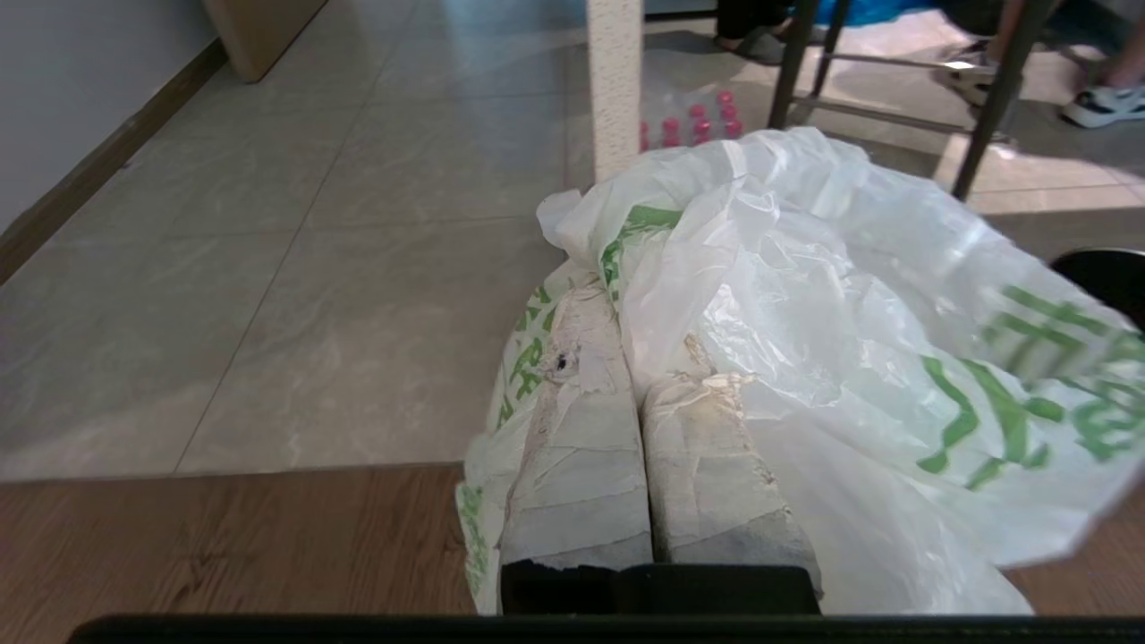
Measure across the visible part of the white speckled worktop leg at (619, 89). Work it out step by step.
True size ≈ 4.0 cm
Opposite edges: (591, 91), (639, 88)
Size in pixels = √((639 - 591)² + (91 - 88)²) = 48 px
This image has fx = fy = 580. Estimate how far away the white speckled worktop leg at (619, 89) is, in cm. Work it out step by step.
Distance from the camera = focal length × true size / size in pixels = 580 × 4.0 / 48 = 48.3 cm
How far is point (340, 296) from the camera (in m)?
1.137
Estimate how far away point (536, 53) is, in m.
1.922
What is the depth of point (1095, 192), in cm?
123.8
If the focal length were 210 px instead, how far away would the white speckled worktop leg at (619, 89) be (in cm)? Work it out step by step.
Distance from the camera = focal length × true size / size in pixels = 210 × 4.0 / 48 = 17.5 cm
